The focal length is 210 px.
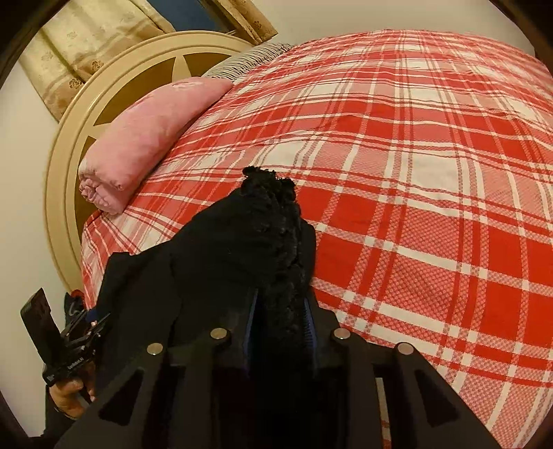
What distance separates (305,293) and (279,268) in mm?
18

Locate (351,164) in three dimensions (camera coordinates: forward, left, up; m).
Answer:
(0.172, -0.064, 0.064)

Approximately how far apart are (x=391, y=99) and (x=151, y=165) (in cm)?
55.4

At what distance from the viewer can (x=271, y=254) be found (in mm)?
106

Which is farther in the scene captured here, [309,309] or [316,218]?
[316,218]

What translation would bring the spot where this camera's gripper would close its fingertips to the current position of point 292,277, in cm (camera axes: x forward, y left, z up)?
(-2.8, -0.6, 1.7)

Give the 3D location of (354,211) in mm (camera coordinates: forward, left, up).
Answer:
(147, -55, 19)

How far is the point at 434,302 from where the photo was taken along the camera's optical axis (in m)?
0.09

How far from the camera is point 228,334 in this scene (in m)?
0.07

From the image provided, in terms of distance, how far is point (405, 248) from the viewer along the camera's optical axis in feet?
0.38

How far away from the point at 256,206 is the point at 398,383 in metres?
0.10

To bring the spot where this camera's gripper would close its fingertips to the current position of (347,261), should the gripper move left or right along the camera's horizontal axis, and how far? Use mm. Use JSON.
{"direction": "right", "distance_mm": 43}

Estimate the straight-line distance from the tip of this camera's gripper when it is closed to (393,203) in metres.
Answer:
0.10

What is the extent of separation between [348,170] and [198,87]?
63.4 cm

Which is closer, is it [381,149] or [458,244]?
[458,244]

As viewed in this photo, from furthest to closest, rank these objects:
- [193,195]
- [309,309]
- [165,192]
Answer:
[165,192], [193,195], [309,309]

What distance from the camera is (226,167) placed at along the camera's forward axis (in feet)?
0.90

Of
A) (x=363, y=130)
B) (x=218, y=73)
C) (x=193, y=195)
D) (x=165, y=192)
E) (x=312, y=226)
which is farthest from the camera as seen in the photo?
(x=218, y=73)

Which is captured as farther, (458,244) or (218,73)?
(218,73)

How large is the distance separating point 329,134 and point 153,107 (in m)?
0.54

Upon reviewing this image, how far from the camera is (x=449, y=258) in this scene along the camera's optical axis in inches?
3.84

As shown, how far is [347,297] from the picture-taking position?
0.12 meters

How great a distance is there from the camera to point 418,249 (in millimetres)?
111

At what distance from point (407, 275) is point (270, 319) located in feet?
0.27

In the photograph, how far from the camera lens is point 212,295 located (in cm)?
12.9

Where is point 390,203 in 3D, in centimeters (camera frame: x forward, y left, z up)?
(13.6, -8.0, 2.4)

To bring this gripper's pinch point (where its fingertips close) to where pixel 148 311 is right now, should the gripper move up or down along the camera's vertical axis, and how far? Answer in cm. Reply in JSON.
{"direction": "down", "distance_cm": 2.9}
